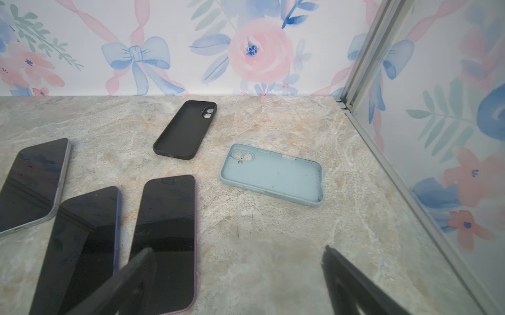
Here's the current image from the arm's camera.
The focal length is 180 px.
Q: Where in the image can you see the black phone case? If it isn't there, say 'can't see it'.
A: (185, 129)
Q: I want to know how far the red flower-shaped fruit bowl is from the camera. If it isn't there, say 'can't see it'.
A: can't see it
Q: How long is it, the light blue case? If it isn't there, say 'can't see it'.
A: About 15.1 cm.
